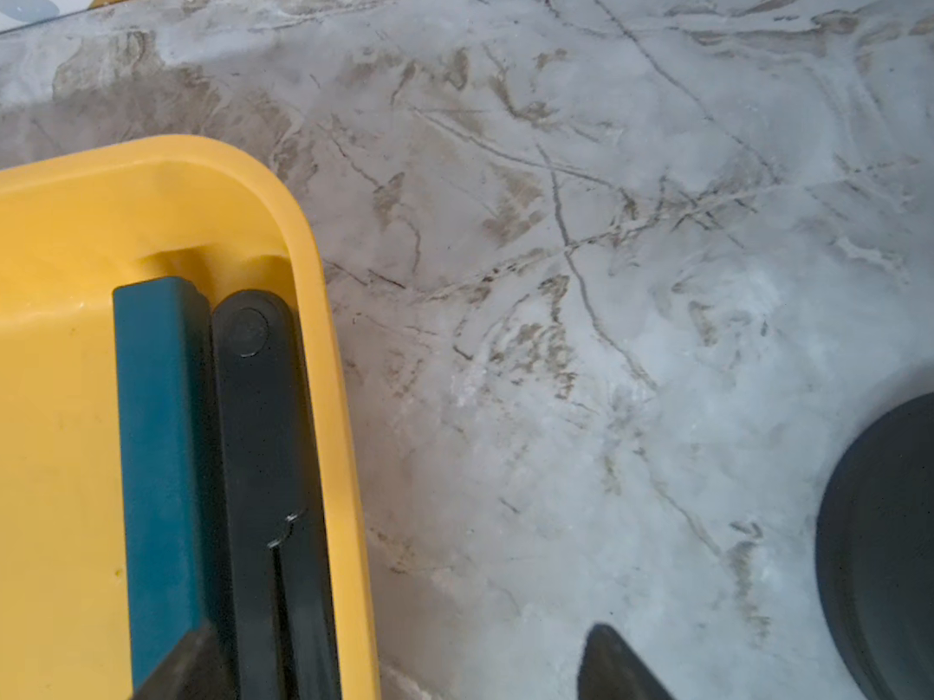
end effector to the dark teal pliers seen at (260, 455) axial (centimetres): 9.5
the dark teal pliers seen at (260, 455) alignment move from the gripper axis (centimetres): left by 4.9, down by 3.5
